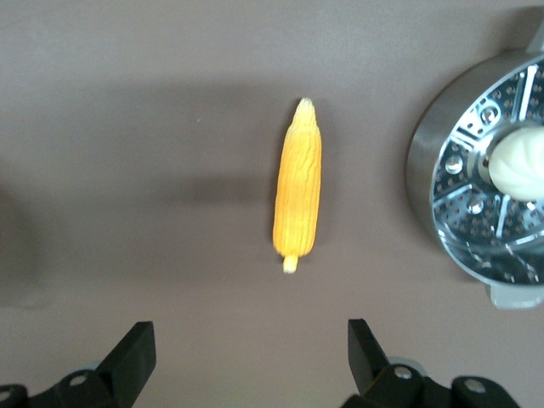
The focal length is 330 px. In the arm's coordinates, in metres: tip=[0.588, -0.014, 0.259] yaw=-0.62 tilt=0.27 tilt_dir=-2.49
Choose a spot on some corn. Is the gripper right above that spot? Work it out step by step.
Corn: at (299, 178)
Going straight down, the gripper lands at: (278, 187)
Offset right in the image ≈ 0.023 m
Offset up in the image ≈ 0.013 m
Image right, in the arm's axes = (cos(yaw), sin(yaw)) = (cos(-0.62), sin(-0.62)) = (0.814, -0.581)
Image up, in the arm's axes = (-sin(yaw), cos(yaw)) = (0.581, 0.814)
Move = offset right × image right + offset up × image up = 0.023 × (0.814, -0.581) + 0.013 × (0.581, 0.814) = (0.026, -0.003) m
New position = tip + move = (0.588, -0.014) + (0.026, -0.003) = (0.614, -0.017) m
Distance to move = √(0.026² + (-0.003)²) = 0.026 m
Lined up (within 0.02 m)? 0.026 ≥ 0.02, so no
